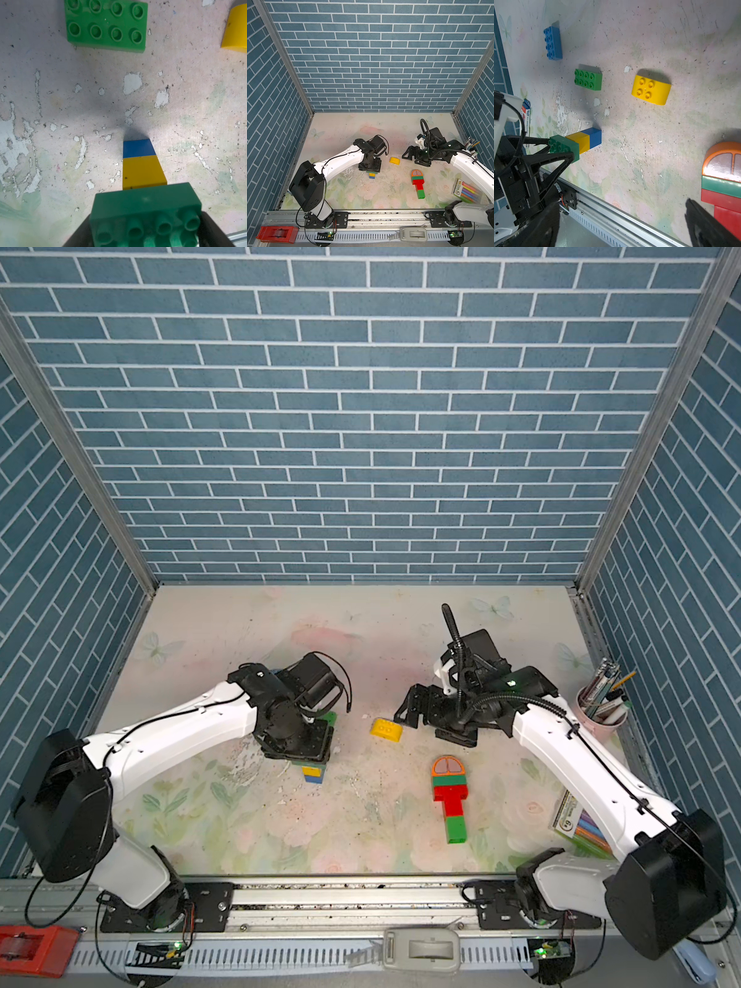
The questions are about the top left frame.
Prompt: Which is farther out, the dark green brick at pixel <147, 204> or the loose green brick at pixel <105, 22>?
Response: the loose green brick

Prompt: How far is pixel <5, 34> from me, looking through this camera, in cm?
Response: 14.7 centimetres

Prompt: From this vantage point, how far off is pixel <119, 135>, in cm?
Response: 16.8 centimetres

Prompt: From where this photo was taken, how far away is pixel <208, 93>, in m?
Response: 0.149 metres

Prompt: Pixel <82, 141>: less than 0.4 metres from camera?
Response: yes

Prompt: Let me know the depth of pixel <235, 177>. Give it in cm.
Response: 17.7 centimetres

